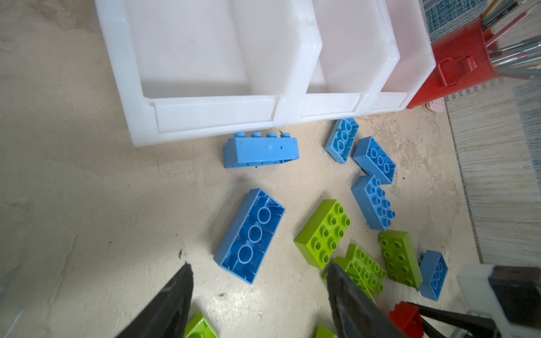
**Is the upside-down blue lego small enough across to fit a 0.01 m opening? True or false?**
false

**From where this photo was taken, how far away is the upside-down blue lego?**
about 0.160 m

